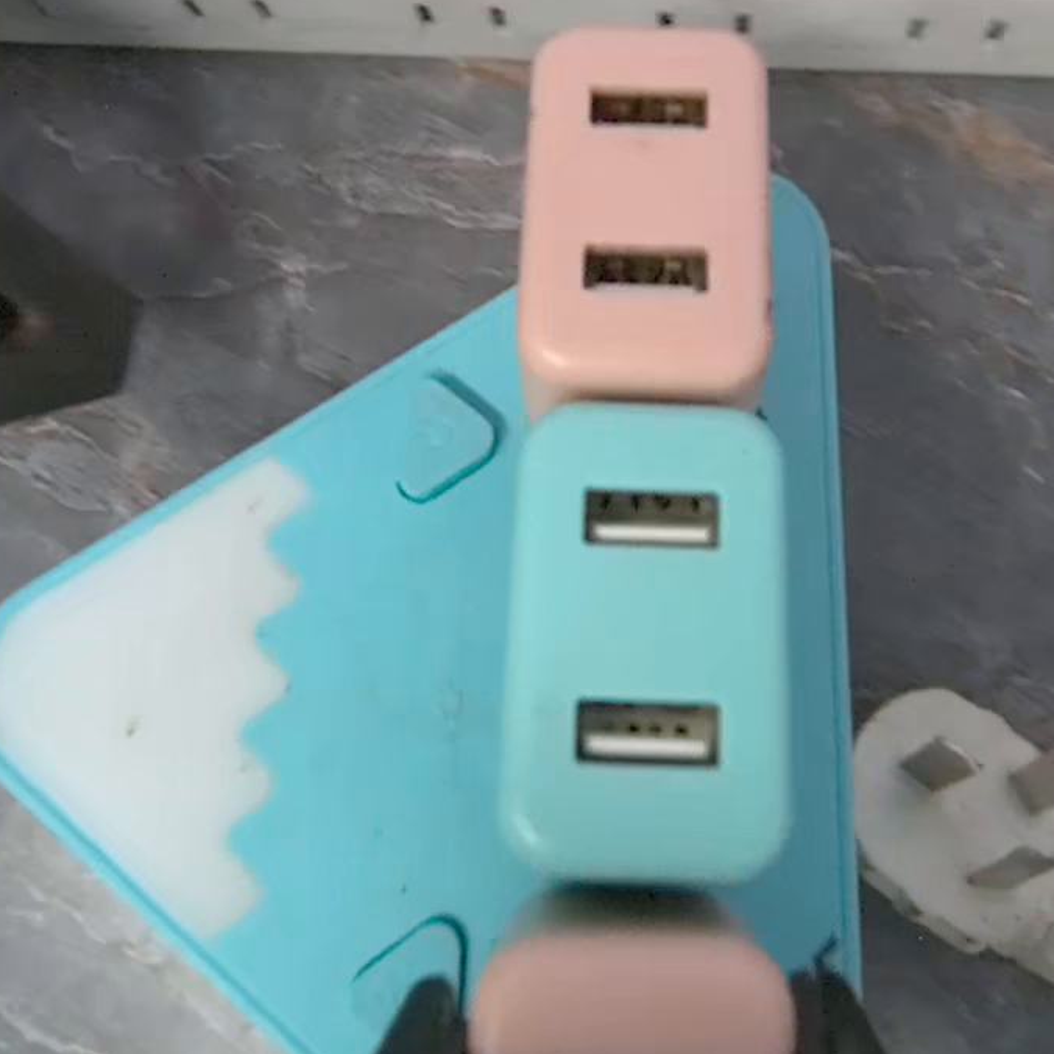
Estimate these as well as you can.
Is it wrong to say the teal plug @ x=641, y=675 isn't to the right of the white plug @ x=964, y=792? Answer in JSON.
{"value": "no"}
If the teal plug @ x=641, y=675 and the white plug @ x=964, y=792 got mixed up and traded places, where would the teal plug @ x=641, y=675 sit relative to the white plug @ x=964, y=792 afterward, left or right? Answer in JSON.
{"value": "right"}
